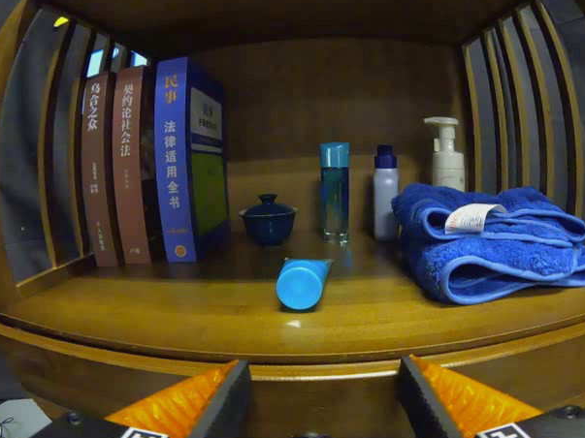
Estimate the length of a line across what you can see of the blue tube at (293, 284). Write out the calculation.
Actual size: about 3.2 cm
Edge pixels: (275, 284), (324, 286)
Size in pixels = sqrt((324 - 275)^2 + (286 - 284)^2) = 49 px
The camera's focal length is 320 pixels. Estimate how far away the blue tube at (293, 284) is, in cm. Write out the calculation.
Distance = focal length * actual size / size in pixels = 320 * 3.2 / 49 = 20.9 cm
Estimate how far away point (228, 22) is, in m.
0.340
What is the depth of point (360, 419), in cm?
14.0
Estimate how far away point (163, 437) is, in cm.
6.4
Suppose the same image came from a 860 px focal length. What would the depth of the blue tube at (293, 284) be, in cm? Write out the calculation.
Distance = focal length * actual size / size in pixels = 860 * 3.2 / 49 = 56.2 cm
